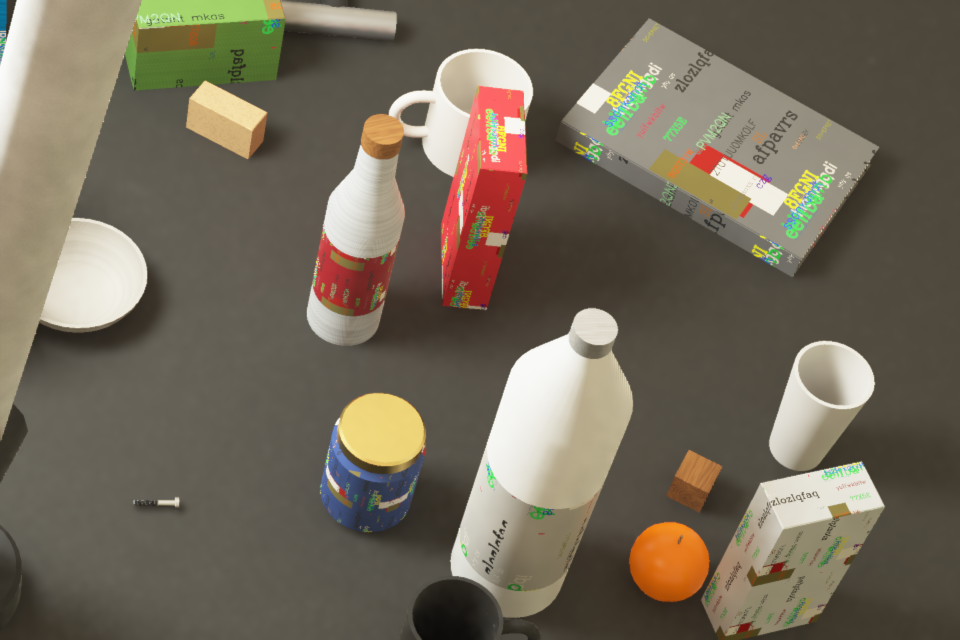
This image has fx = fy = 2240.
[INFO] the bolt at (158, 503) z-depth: 1.69 meters.
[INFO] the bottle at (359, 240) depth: 1.71 meters.
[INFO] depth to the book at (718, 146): 1.99 meters.
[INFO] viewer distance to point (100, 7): 1.08 meters.
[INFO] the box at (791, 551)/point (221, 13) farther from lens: Point (221, 13).
